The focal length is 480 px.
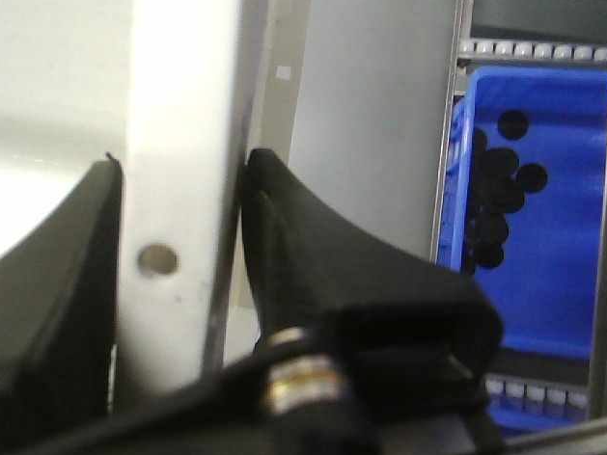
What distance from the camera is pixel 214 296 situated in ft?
0.29

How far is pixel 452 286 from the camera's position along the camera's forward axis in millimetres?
65

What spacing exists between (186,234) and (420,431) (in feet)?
0.16

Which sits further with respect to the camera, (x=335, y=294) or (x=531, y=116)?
(x=531, y=116)

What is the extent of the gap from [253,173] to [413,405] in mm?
66

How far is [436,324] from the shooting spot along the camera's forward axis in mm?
63

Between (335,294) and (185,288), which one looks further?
(185,288)

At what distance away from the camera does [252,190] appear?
0.353 feet

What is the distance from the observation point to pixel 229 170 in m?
0.09

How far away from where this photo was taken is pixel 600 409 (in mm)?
491

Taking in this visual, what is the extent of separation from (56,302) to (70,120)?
0.861 ft

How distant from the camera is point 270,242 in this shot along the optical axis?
0.305ft

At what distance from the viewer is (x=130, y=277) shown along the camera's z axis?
84 mm

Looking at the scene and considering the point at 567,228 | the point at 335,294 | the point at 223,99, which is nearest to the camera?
the point at 335,294

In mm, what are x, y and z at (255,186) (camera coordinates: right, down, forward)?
(-11, -9, 108)

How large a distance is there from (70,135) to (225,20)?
25.1 cm

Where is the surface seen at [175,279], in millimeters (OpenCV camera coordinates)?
(-23, 9, 85)

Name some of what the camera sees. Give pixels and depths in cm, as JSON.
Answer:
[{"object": "blue bin", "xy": [565, 268], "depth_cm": 82.4}]
